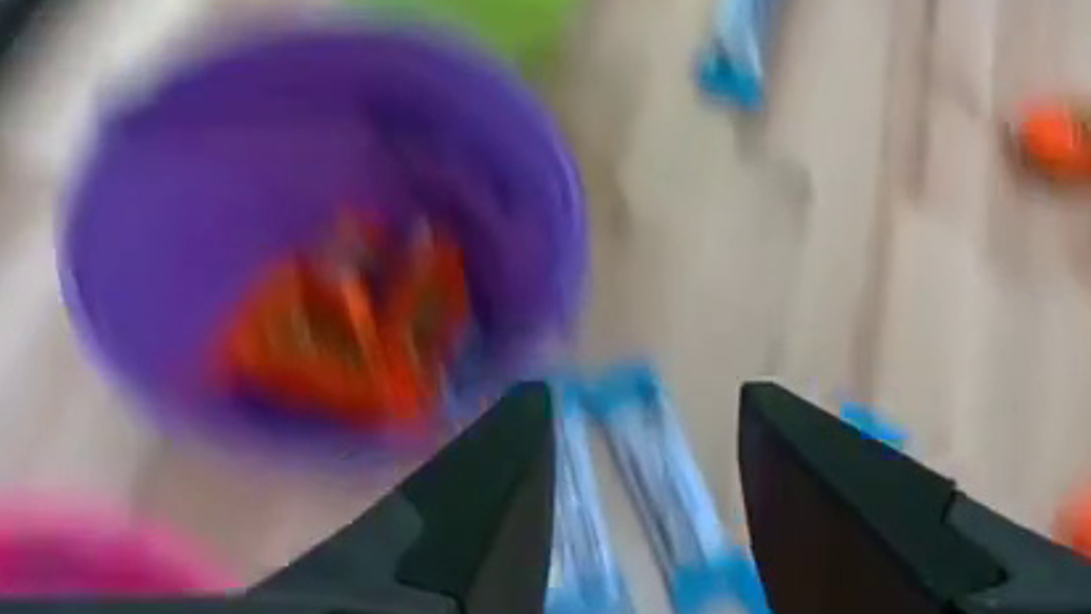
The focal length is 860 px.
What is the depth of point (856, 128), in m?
0.43
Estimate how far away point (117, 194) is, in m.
0.26
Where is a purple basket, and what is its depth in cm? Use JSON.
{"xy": [342, 115], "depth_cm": 30.9}
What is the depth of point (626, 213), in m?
0.39
